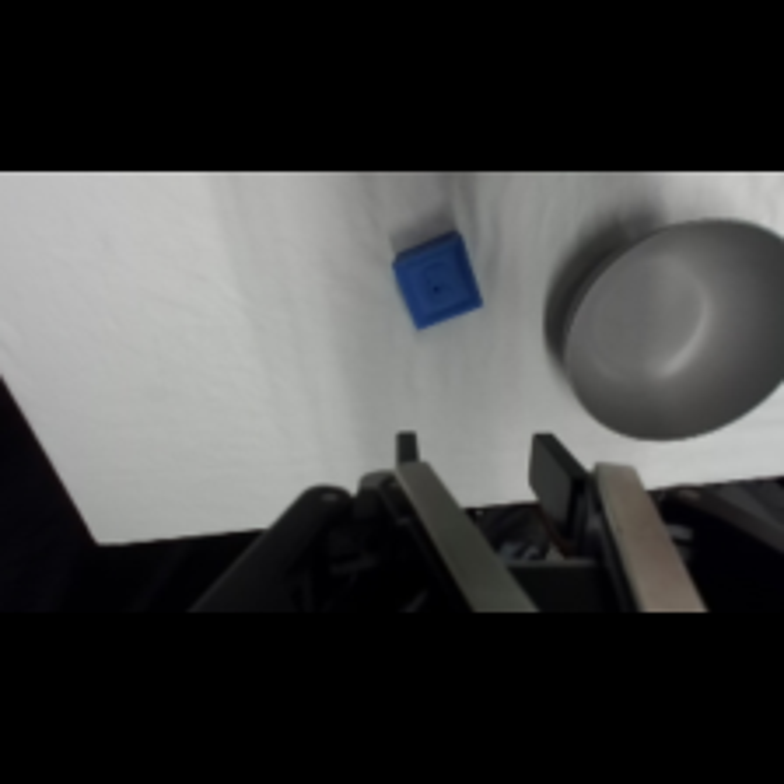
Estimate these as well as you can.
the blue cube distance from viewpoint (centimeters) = 33
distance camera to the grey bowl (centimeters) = 38
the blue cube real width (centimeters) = 6
